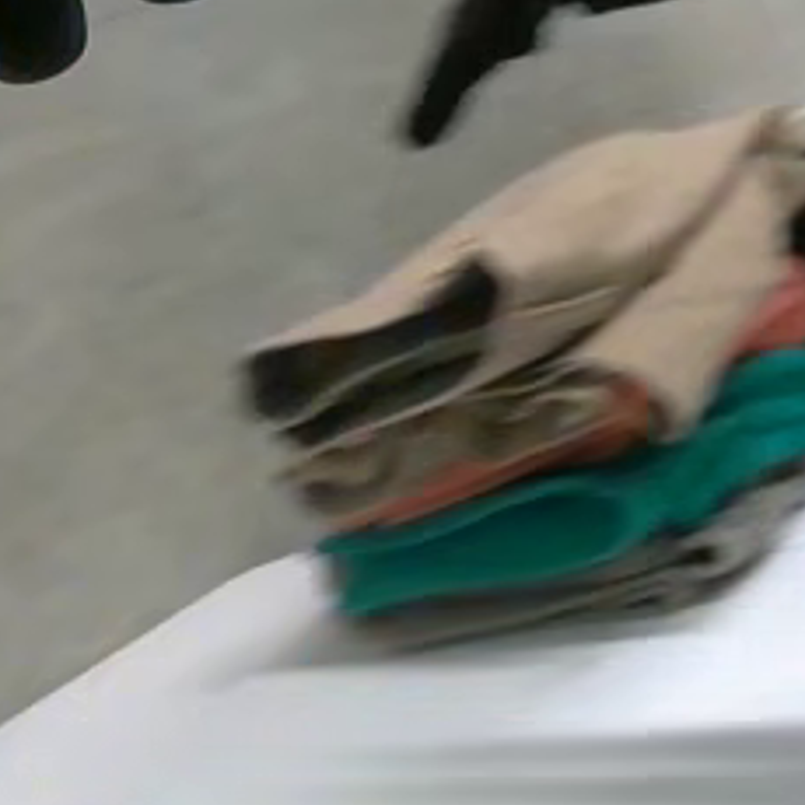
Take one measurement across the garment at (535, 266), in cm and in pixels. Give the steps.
Real size ≈ 26.3 cm
Edges: (266, 418), (796, 119)
Apparent size = √((796 − 266)² + (418 − 119)²) = 609 px
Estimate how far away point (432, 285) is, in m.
0.530
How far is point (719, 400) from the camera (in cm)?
59.3
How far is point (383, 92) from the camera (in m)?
1.188
